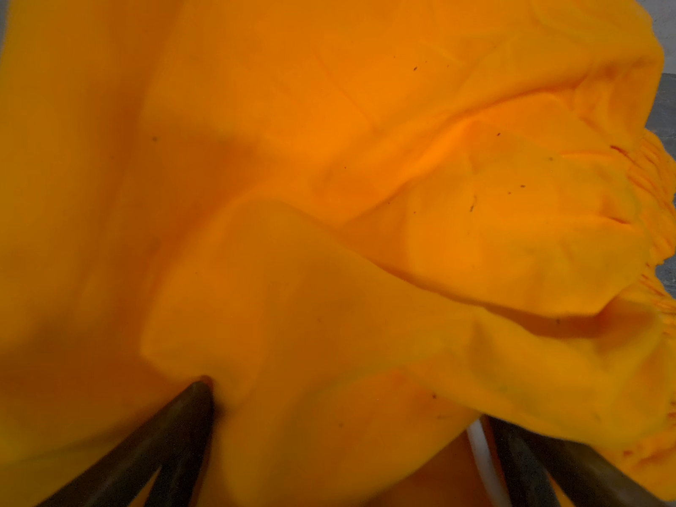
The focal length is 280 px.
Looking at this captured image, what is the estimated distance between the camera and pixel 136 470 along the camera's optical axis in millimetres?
68

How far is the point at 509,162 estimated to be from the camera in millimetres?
84

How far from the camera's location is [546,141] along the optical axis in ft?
0.296

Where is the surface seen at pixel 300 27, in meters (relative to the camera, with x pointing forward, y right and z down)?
(0.086, -0.011, -0.066)

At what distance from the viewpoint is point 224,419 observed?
0.308 feet

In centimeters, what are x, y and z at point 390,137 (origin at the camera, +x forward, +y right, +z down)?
(9.0, 1.7, -3.5)

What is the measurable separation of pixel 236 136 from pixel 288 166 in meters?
0.018

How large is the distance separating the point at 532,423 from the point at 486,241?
4.6cm

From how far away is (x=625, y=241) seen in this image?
3.14 inches

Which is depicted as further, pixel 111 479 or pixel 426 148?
pixel 426 148

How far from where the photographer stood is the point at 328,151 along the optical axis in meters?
0.092

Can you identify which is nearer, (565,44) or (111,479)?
(111,479)

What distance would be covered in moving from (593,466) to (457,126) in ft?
0.291

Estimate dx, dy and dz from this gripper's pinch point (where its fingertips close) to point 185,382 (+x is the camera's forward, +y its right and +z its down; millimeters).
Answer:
(0, -53, -8)

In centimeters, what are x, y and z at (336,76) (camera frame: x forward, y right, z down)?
(9.0, 0.0, -5.3)

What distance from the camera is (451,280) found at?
3.28 inches

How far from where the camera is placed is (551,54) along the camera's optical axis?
0.297 ft

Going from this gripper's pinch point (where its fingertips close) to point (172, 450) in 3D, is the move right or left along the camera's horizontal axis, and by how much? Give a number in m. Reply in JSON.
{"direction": "left", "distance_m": 0.048}

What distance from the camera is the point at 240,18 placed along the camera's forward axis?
0.274ft

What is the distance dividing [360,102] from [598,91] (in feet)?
0.288

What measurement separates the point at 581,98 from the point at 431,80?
0.189 feet

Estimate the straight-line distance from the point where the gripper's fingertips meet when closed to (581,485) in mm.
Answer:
60

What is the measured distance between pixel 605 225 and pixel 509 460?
2.78 inches
